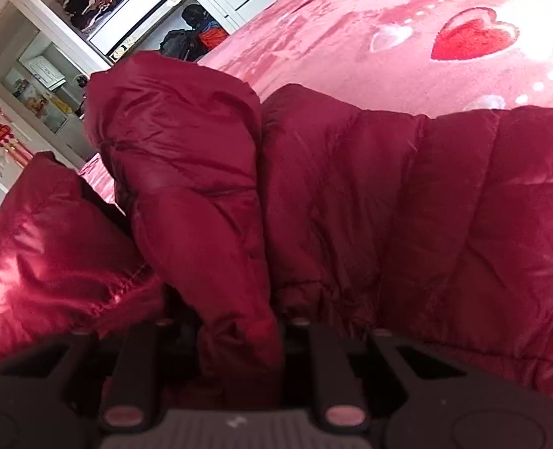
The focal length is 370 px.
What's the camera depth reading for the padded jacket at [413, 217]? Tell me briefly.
The padded jacket at [413, 217] sits about 6.4 inches away.

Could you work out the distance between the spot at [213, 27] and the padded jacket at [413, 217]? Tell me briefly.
About 90.7 inches.

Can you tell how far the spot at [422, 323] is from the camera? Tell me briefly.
About 5.2 inches.

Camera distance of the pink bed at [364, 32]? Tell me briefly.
15.6 inches, roughly.

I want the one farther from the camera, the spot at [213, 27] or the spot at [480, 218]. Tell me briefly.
Farther: the spot at [213, 27]

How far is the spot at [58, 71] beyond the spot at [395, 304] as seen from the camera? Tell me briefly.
The spot at [58, 71] is farther by 112.3 inches.

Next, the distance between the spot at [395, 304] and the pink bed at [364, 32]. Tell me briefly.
~14.3 inches

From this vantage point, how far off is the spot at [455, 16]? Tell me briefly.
Looks like 11.6 inches.

